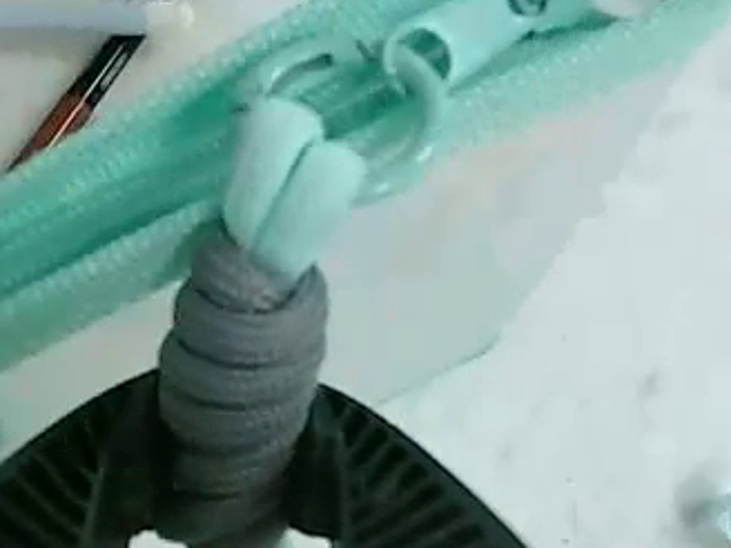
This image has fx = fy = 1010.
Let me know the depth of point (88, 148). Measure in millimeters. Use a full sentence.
Point (88, 148) has a depth from the camera of 126 mm.
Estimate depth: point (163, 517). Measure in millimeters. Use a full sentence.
From the lens, point (163, 517) is about 122 mm away.
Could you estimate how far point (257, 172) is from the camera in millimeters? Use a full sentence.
In camera coordinates, point (257, 172) has a depth of 109 mm.
